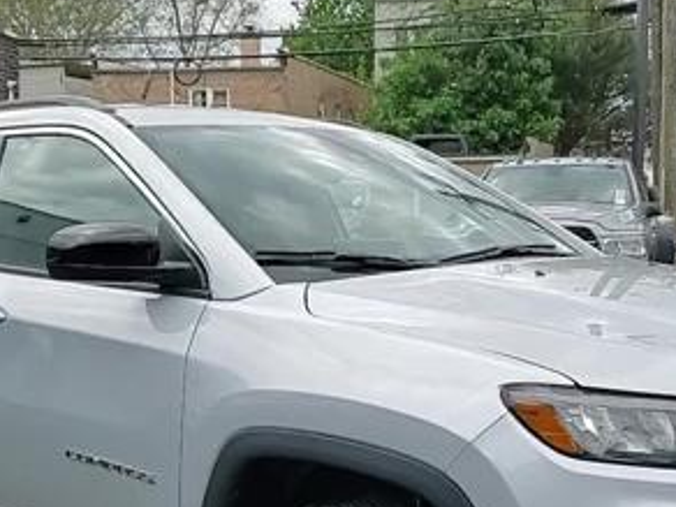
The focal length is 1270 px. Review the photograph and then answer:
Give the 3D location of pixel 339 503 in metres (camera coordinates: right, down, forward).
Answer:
(0.00, 0.58, 2.93)

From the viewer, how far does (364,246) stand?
3.55 m

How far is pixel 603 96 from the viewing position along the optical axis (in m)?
39.9

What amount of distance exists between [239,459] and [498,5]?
34981 millimetres

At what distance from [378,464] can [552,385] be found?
16.8 inches

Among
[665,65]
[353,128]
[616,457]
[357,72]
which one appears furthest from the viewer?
[357,72]

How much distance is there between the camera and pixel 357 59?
176 ft

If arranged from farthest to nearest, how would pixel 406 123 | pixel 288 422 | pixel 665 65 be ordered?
pixel 406 123, pixel 665 65, pixel 288 422

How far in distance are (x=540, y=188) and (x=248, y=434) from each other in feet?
35.4

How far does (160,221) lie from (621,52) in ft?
124

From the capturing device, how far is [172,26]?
42544 mm

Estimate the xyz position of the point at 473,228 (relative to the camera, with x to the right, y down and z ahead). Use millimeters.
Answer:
(419, -77, 3950)

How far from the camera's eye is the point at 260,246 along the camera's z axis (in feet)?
11.1

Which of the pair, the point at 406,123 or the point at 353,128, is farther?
the point at 406,123

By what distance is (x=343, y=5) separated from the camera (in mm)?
56270

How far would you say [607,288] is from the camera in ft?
10.7

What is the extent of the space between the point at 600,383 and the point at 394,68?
3521 cm

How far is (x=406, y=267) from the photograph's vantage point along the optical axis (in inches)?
136

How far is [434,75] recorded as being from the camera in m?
35.8

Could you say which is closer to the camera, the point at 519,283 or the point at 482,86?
the point at 519,283

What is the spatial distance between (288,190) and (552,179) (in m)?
10.2

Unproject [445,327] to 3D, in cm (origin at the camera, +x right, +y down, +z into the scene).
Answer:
(24, 16, 281)

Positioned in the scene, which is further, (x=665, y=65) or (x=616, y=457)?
(x=665, y=65)
